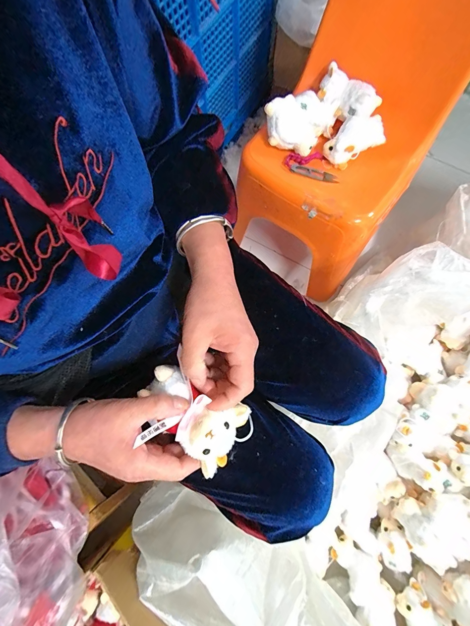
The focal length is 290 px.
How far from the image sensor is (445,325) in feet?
2.40

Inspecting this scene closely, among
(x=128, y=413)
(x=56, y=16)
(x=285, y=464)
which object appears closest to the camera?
(x=56, y=16)

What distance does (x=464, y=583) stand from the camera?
1.774ft

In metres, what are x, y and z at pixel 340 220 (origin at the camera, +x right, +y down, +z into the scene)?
(0.206, -0.182, 0.562)

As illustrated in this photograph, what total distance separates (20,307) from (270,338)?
260 mm

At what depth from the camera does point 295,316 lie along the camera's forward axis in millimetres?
370

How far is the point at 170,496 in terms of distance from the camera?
0.55 metres

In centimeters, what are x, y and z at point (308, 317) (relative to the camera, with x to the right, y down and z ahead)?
(9.4, 0.5, 37.1)

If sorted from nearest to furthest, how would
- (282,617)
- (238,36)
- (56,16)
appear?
(56,16), (282,617), (238,36)

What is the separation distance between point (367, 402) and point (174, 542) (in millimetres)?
416

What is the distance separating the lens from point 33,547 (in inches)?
16.54

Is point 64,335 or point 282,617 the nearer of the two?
point 64,335

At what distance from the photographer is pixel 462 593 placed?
0.53m

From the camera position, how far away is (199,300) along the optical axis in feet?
0.90

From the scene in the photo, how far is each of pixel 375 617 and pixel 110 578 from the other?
539mm

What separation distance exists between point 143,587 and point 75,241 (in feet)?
1.85

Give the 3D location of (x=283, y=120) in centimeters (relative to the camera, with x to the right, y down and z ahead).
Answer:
(9.6, -38.1, 56.9)

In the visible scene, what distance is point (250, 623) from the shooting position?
0.43 m

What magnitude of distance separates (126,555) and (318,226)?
70.8 centimetres

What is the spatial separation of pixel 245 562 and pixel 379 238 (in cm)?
91.1

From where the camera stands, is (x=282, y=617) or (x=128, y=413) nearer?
(x=128, y=413)

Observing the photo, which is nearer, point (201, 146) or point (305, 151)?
point (201, 146)

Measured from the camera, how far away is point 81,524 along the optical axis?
0.46 m
